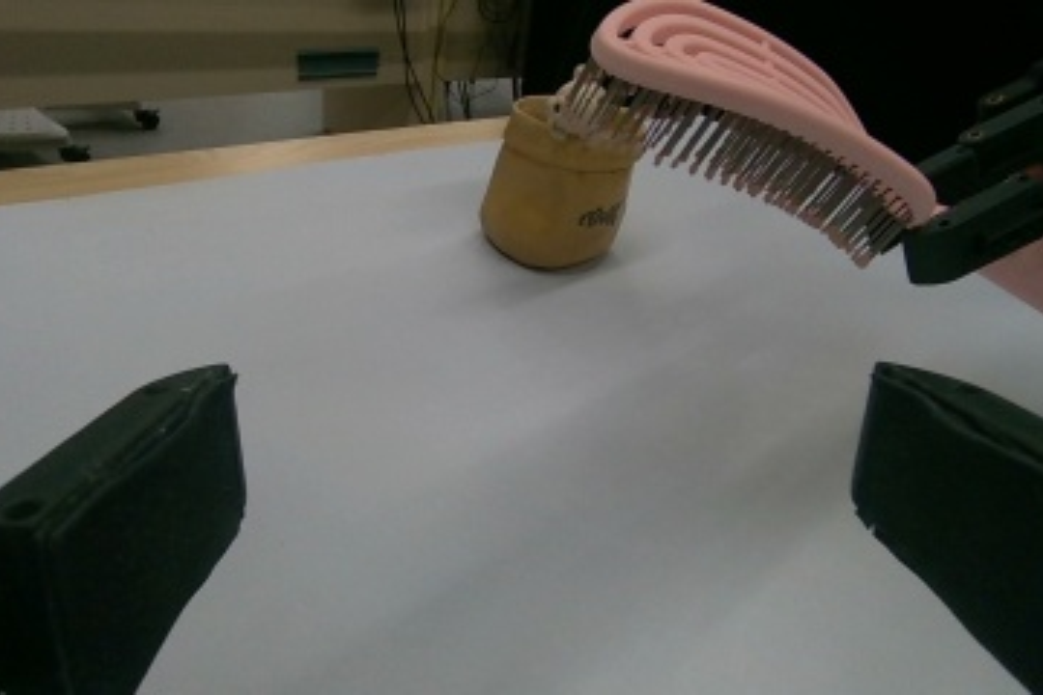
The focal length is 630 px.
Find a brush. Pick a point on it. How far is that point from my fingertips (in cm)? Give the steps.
Where the fingertips would meet: pixel (535, 389), depth ≈ 11.4 cm
Brush: pixel (696, 91), depth ≈ 15.9 cm
Forward = object depth - fingertip depth = 15.9 - 11.4 = 4.5 cm
Right of the fingertips ≈ 4.5 cm
Down from the fingertips ≈ -7.3 cm
Total distance = √(forward² + right² + down²) = √(4.5² + 4.5² + (-7.3)²) = 9.7 cm
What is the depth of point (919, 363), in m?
0.34
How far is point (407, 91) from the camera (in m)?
1.67
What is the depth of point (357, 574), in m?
0.19
